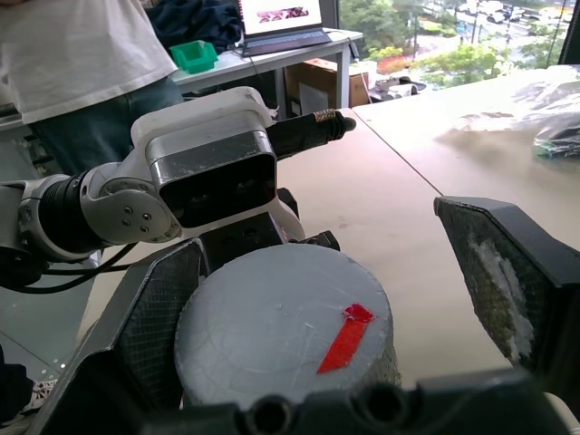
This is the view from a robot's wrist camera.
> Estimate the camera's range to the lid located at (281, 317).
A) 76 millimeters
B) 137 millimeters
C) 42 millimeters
A
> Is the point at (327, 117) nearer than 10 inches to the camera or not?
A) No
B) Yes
B
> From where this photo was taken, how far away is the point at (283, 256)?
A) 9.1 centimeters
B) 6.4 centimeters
A
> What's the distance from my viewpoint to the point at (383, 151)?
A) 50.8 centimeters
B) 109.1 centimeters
A
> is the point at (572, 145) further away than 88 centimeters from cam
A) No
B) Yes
A
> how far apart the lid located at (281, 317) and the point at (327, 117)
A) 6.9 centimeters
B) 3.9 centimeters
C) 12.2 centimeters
C
